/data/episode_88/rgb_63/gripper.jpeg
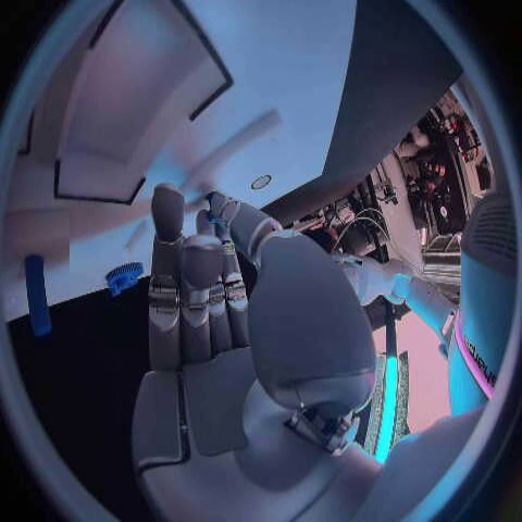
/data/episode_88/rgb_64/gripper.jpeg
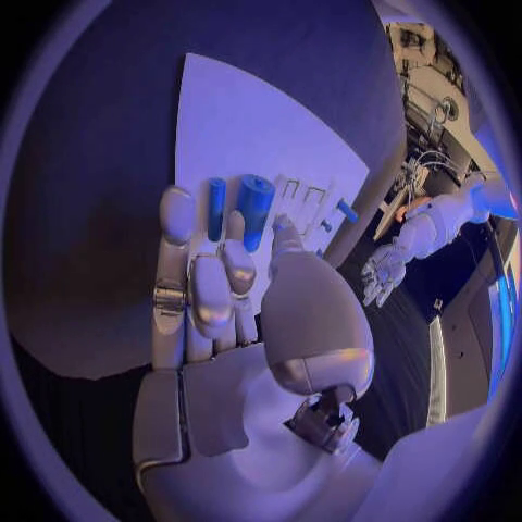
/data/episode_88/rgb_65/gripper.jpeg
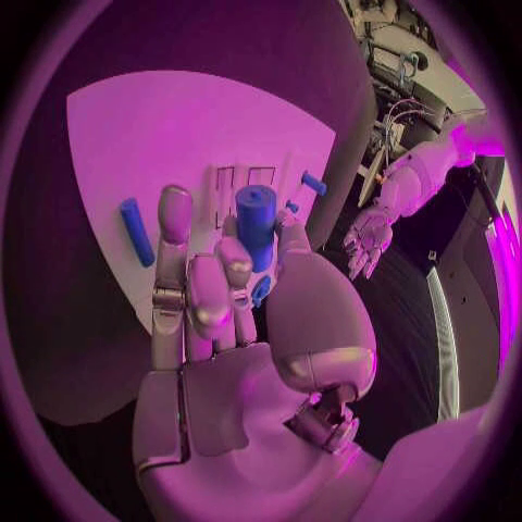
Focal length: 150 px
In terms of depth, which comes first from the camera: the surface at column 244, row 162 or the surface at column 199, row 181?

surface at column 199, row 181

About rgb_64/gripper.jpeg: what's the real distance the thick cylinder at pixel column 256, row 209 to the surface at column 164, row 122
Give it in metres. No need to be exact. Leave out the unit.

0.09

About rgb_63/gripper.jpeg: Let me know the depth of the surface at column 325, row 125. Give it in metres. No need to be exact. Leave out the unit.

0.10

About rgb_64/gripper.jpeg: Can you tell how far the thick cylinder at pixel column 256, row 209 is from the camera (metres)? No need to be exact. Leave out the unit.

0.12

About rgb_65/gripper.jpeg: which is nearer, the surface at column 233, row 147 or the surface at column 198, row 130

surface at column 198, row 130

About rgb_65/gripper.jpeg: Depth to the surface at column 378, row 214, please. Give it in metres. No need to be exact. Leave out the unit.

0.28

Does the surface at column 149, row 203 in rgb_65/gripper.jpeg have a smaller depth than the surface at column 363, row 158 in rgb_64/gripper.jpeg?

Yes

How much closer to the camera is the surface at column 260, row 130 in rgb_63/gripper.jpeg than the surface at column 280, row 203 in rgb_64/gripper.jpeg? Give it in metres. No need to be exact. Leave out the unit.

0.09

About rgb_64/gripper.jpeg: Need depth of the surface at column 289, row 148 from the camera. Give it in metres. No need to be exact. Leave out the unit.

0.14

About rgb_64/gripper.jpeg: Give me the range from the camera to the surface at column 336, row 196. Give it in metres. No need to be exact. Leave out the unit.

0.25

